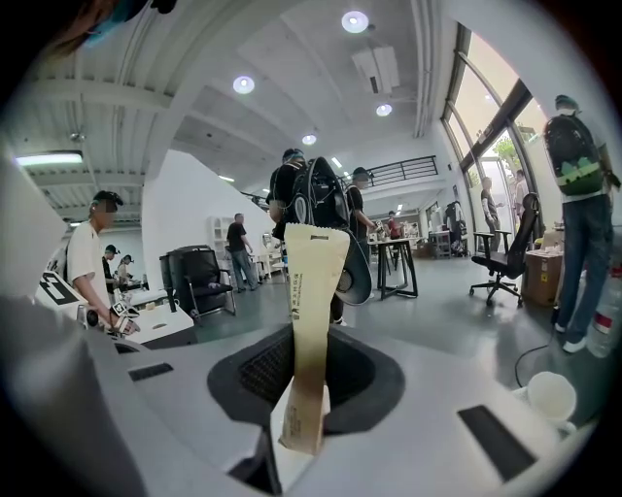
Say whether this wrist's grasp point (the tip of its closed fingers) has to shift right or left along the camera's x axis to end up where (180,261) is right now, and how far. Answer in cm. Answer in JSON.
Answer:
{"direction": "left", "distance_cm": 180.8}

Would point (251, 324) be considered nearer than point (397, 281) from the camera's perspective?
Yes

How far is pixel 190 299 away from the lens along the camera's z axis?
162.6 centimetres

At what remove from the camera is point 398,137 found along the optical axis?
14.329 ft

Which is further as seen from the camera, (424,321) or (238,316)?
(238,316)

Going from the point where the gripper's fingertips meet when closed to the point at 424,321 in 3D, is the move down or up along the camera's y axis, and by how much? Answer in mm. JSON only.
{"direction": "down", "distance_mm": 581}

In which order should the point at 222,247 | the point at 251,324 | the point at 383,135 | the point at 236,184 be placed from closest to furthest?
the point at 251,324
the point at 222,247
the point at 383,135
the point at 236,184

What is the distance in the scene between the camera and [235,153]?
5714 mm

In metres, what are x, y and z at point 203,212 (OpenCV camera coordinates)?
(-2.573, -0.963, 2.997)

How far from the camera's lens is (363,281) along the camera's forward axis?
2.687 ft

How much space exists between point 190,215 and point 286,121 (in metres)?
4.946

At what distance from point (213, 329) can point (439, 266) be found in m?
4.185

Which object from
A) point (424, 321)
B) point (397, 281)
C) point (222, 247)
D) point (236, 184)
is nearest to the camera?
point (424, 321)

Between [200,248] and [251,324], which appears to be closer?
[251,324]

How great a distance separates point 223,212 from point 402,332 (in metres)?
4.321

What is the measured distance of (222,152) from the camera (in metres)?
5.370

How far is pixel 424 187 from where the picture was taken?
13.869 feet

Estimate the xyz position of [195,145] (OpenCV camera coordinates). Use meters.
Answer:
(-4.722, -4.408, 4.277)

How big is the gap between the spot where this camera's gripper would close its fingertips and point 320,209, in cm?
81.8

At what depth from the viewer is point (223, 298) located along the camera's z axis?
2156 millimetres

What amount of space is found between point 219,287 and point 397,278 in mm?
2857

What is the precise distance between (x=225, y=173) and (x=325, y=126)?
222.00 inches

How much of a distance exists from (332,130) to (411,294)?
6.369 metres

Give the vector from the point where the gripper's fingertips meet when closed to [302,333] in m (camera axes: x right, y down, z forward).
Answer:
(0.002, 0.000, -0.018)

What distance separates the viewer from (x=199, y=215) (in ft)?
9.523

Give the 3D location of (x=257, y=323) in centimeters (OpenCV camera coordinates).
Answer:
(-63.2, 84.5, 156.8)

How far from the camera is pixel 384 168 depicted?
4.914 meters
